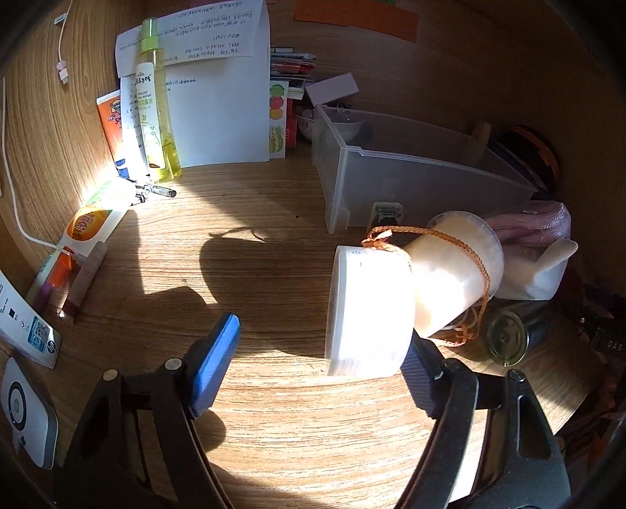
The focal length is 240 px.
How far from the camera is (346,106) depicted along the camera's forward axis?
30.9 cm

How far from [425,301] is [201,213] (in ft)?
0.674

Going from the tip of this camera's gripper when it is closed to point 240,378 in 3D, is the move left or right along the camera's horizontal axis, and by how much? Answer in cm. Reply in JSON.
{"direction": "left", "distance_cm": 4.0}

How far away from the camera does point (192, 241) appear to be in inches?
7.36

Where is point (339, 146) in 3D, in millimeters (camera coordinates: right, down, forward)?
(18, -73, 153)

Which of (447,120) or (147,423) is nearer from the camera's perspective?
(147,423)

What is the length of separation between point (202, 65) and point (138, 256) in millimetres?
224

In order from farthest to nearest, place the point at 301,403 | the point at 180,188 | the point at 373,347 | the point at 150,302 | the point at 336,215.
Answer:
the point at 180,188 → the point at 336,215 → the point at 150,302 → the point at 301,403 → the point at 373,347

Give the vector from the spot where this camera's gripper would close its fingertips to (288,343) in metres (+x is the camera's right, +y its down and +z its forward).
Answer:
(-0.014, 0.018, 0.004)

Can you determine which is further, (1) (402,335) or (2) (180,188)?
(2) (180,188)

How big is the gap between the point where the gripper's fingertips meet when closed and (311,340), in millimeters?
18

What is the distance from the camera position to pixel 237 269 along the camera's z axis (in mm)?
170

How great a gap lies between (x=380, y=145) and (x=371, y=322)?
0.982 ft

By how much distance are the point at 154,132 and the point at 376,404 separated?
328mm

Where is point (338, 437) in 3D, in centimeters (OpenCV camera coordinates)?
(1.3, 9.4, 9.7)

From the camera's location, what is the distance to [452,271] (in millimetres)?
112

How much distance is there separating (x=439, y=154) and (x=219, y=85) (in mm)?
325

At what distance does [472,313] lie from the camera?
14.8cm

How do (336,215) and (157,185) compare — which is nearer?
(336,215)

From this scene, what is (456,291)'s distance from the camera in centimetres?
11.1

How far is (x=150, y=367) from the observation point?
110 millimetres

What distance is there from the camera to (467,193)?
7.40 inches

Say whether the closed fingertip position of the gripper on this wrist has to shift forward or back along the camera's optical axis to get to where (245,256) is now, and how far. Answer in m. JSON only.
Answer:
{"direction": "forward", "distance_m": 0.050}

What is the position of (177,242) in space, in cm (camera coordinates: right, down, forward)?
(-11.7, -0.9, 18.5)

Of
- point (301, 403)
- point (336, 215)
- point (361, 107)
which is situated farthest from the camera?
point (361, 107)

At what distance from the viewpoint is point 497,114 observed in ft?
1.124

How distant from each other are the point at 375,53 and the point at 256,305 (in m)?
0.415
